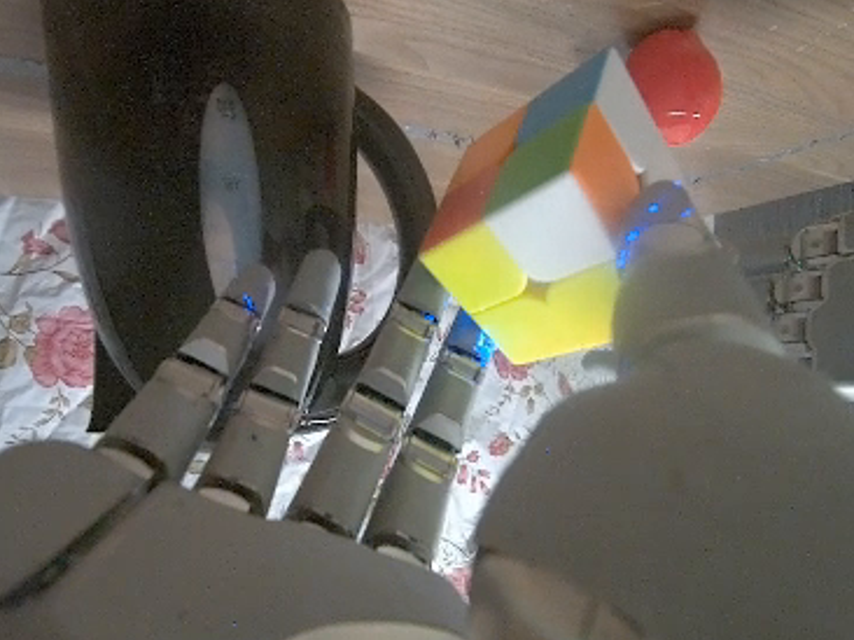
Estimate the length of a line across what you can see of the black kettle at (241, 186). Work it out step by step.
Real size ≈ 19.4 cm
Edge pixels: (66, 202), (422, 171)
Apparent size = sqrt((422 - 66)^2 + (202 - 171)^2) = 357 px
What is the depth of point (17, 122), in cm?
36.6
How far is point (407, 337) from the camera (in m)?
0.140
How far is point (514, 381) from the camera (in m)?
0.769
